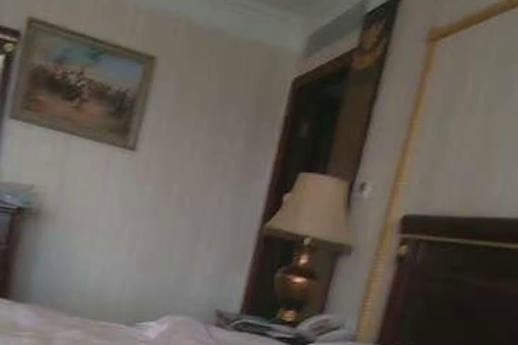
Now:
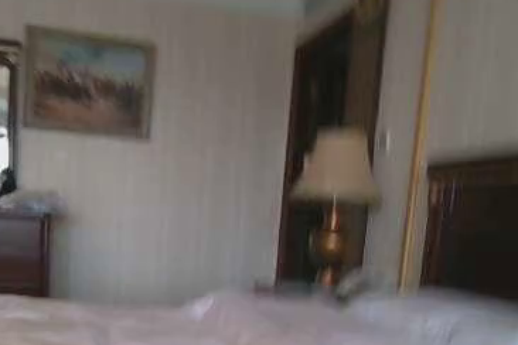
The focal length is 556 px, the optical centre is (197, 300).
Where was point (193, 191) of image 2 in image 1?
[171, 208]
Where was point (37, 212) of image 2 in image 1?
[9, 205]
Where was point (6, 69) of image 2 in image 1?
[1, 57]
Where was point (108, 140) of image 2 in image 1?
[93, 144]
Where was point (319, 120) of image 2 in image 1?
[304, 159]
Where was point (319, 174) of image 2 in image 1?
[296, 212]
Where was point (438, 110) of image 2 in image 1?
[418, 169]
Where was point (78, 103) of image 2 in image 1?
[69, 103]
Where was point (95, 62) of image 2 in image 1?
[92, 65]
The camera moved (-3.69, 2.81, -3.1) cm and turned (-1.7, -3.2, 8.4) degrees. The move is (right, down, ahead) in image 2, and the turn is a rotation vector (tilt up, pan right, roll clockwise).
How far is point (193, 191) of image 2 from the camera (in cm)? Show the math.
Match in image 1: (171, 208)
Lens distortion: small
Corrected for the turn = (171, 208) rotated by (1.7, 3.2, -8.4) degrees = (187, 194)
Parallax in x = 187 − 193 = -6 px, too small to triangulate
Depth ≈ 383.6 cm
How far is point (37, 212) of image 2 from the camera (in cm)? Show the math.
Match in image 1: (9, 205)
Lens distortion: small
Corrected for the turn = (9, 205) rotated by (1.7, 3.2, -8.4) degrees = (29, 216)
Parallax in x = 29 − 37 = -8 px, too small to triangulate
Depth ≈ 315.2 cm
